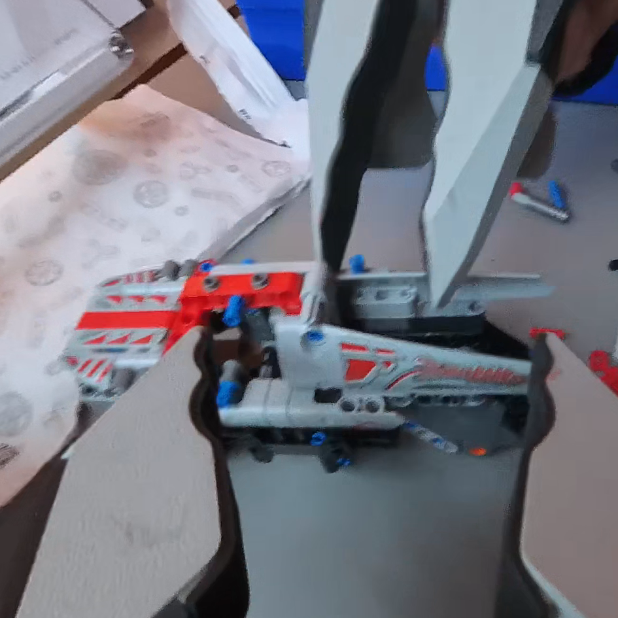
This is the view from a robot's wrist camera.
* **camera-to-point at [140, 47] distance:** 36 cm
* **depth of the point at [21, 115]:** 29 cm
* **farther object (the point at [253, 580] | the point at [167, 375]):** The point at [253, 580]
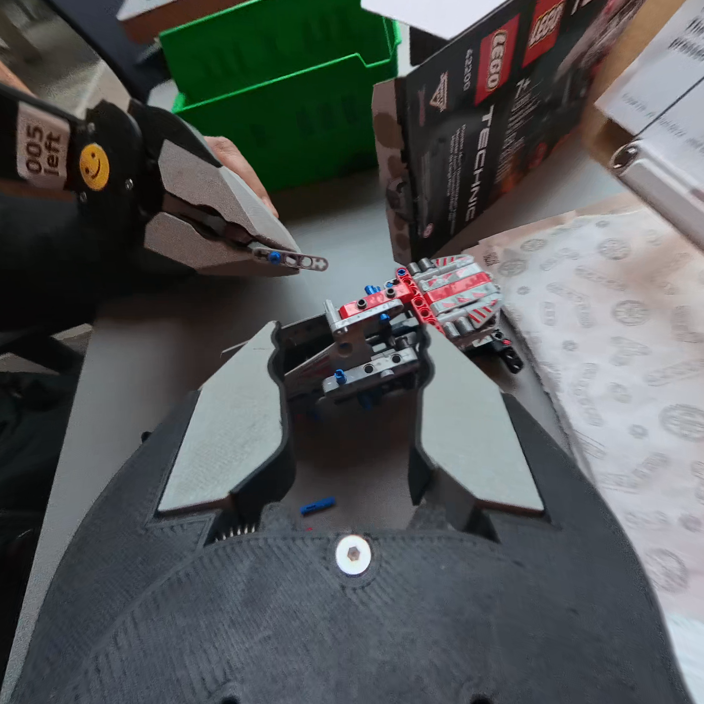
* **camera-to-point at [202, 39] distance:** 37 cm
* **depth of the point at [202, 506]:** 6 cm
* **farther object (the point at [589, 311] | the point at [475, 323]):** The point at [589, 311]
